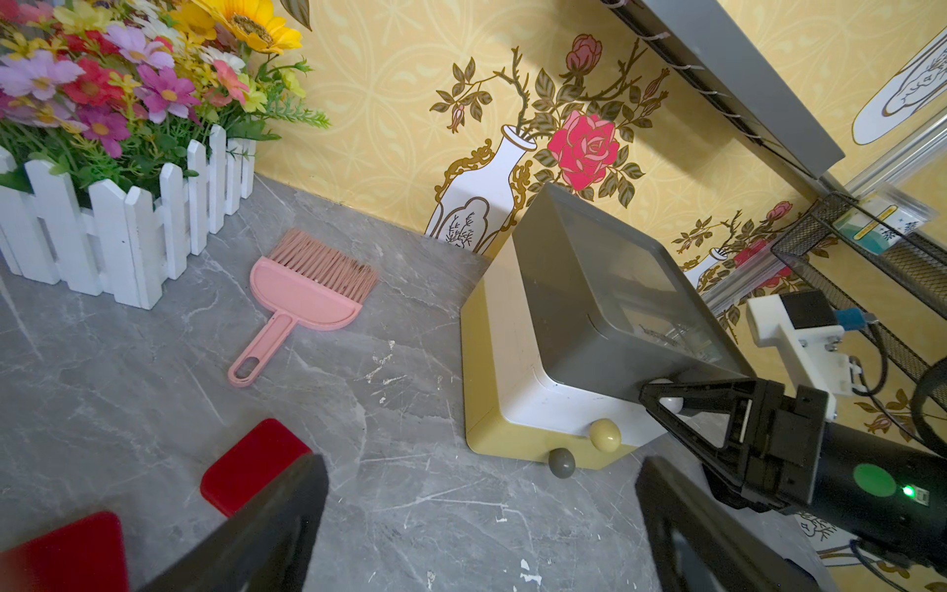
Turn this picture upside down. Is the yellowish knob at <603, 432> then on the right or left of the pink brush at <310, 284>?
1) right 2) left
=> 2) left
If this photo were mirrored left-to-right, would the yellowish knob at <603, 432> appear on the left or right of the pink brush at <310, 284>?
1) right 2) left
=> 2) left
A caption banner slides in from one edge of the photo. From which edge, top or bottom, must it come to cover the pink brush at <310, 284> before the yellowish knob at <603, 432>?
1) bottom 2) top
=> 2) top
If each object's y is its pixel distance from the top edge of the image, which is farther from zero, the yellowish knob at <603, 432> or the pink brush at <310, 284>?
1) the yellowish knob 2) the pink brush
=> 1) the yellowish knob
